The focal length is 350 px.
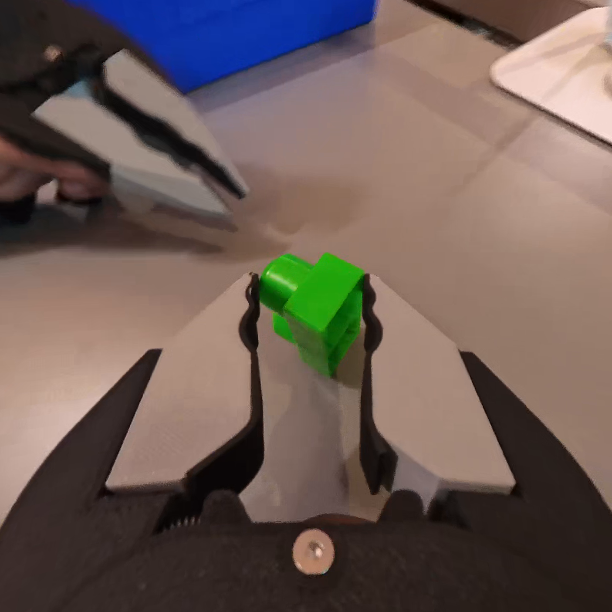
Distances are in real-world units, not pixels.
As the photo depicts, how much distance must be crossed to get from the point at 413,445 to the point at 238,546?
0.119 feet

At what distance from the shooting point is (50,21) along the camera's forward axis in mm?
188

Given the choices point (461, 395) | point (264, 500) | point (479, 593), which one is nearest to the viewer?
point (479, 593)

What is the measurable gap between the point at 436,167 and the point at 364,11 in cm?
22.4

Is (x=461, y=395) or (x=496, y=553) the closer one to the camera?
(x=496, y=553)

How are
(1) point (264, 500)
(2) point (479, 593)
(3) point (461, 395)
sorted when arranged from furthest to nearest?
(1) point (264, 500) > (3) point (461, 395) > (2) point (479, 593)

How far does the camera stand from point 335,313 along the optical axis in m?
0.130

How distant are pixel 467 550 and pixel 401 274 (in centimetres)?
18.5

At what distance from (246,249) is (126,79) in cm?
11.5

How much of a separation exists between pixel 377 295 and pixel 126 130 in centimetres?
16.7

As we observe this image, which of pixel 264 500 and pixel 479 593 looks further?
pixel 264 500

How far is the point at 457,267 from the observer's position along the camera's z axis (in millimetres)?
219

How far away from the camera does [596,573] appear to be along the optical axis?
0.050 meters

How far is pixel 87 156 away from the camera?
17.9 centimetres

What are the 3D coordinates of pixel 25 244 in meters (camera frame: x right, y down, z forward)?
(-0.214, -0.047, 0.273)

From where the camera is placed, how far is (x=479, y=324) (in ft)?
0.653

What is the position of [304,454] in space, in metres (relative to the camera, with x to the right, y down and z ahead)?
(0.000, 0.076, 0.177)

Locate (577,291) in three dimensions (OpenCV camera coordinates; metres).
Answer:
(0.159, -0.008, 0.201)

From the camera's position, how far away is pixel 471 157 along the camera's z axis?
263 millimetres

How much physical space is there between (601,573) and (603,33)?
0.445m

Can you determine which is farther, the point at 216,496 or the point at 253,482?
the point at 253,482

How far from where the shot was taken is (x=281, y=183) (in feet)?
0.899

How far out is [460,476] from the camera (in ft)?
0.205
